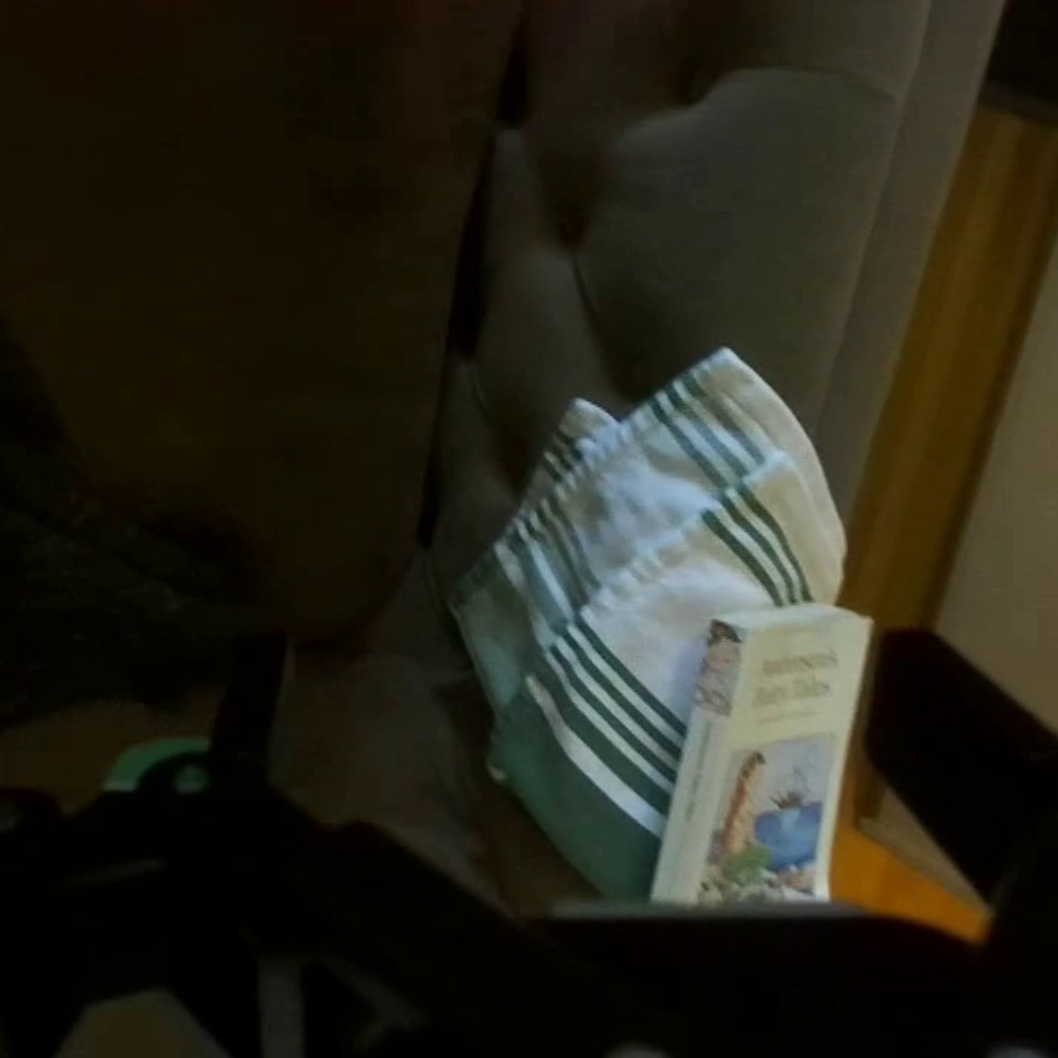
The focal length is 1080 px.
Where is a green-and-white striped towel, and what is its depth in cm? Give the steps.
Position in the image: (676, 526)
Edges: (516, 793), (772, 392)
Apparent span = √((772 - 516)² + (793 - 392)²) = 476 px
True span ≈ 27.1 cm
Distance = focal length · true span / apparent span = 1080 · 27.1 / 476 = 61.5 cm
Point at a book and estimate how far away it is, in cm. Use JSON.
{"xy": [748, 835], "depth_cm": 60.3}
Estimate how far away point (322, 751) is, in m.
0.744
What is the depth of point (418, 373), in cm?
79.2
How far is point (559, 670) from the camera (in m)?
0.617
